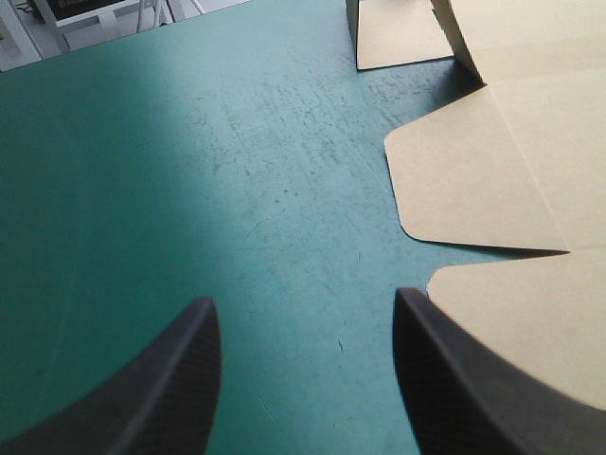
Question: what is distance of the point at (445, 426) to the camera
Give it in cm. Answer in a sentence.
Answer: The z-distance from the camera to the point at (445, 426) is 8.3 cm.

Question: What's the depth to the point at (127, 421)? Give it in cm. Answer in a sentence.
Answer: By my estimate, the point at (127, 421) is 6.8 cm from the camera.

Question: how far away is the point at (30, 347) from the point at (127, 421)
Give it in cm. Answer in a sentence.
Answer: The estimated distance from the point at (30, 347) to the point at (127, 421) is 30.2 cm.

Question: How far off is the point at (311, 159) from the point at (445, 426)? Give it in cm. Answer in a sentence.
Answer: The direct distance between the point at (445, 426) and the point at (311, 159) works out to 34.2 cm.

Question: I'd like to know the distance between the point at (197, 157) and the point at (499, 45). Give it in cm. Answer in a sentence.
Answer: As the crow flies, the point at (197, 157) to the point at (499, 45) is 33.4 cm.

